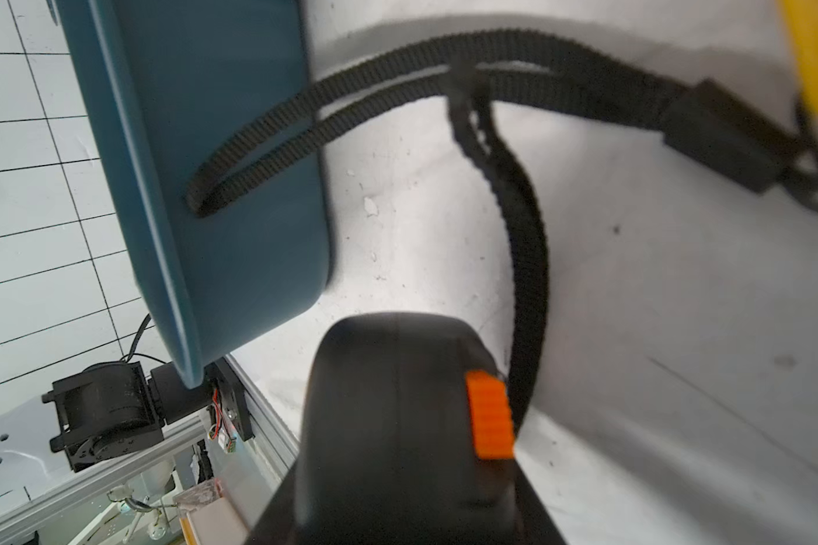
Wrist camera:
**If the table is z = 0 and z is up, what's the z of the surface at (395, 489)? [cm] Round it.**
5 centimeters

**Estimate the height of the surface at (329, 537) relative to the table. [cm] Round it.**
6 centimeters

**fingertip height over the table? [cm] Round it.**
3 centimeters

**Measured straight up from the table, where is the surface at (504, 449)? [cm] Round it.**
4 centimeters

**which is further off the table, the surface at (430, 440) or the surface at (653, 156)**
the surface at (430, 440)

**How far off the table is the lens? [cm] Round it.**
8 centimeters

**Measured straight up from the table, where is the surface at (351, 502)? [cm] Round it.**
6 centimeters

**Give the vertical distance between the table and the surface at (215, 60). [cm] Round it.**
4 centimeters

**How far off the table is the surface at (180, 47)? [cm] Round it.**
5 centimeters

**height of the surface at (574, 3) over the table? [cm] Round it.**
0 centimeters

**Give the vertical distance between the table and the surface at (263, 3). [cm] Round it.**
2 centimeters

